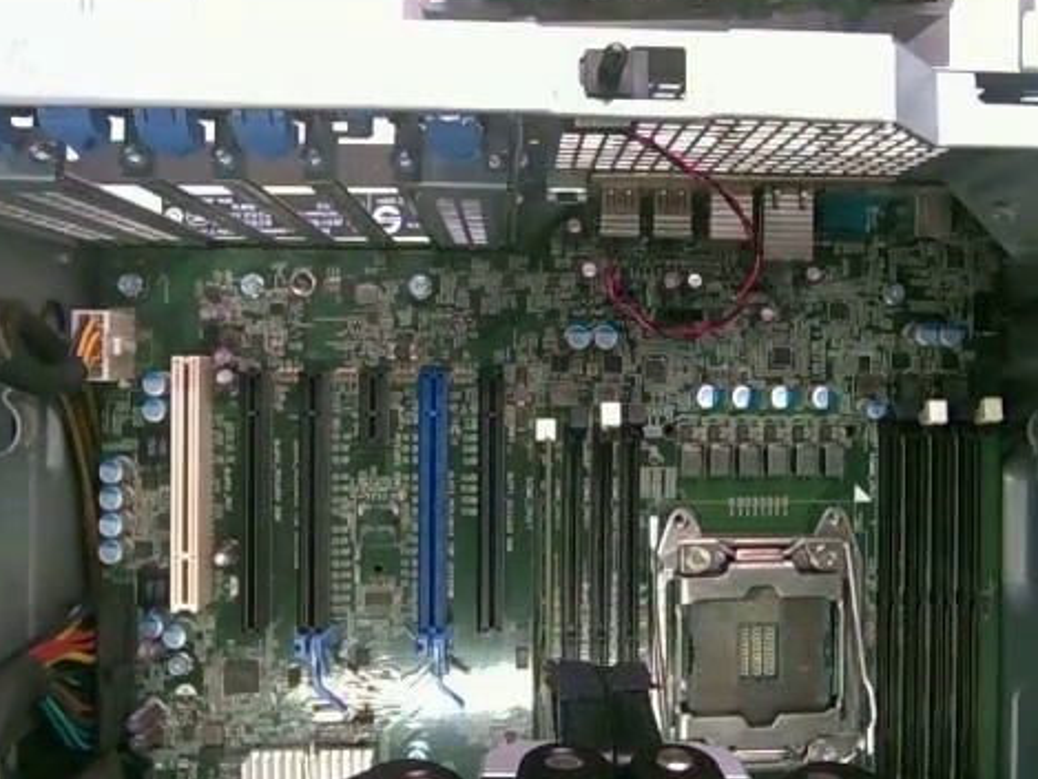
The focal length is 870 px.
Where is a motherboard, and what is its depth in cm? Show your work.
Location: (399, 472)
Edges: (100, 556), (894, 514)
Span in the image = sqrt((894 - 100)^2 + (556 - 514)^2) = 795 px
True span ≈ 28.0 cm
Depth = focal length * true span / span in the image = 870 * 28.0 / 795 = 30.6 cm
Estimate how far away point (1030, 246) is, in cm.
26.0
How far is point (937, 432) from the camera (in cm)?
31.4
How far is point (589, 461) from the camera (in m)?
0.31
